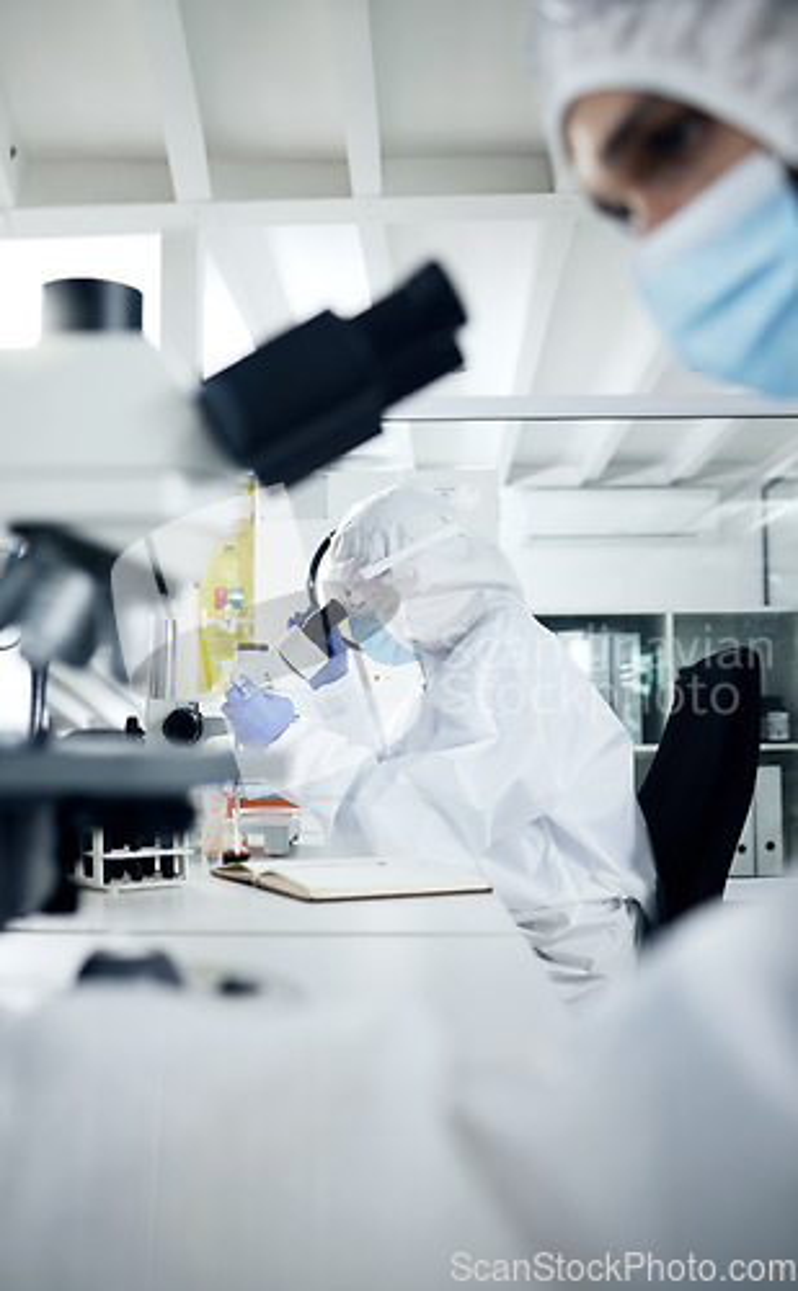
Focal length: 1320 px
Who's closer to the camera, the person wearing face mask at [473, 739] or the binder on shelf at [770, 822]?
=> The person wearing face mask
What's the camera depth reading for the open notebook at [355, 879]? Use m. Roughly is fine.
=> 2.0 m
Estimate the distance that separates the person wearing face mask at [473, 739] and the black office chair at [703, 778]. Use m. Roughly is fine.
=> 0.4 m
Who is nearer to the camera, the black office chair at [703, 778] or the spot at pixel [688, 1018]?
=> The spot at pixel [688, 1018]
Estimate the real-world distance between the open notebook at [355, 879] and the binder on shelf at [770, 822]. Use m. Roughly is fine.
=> 1.5 m
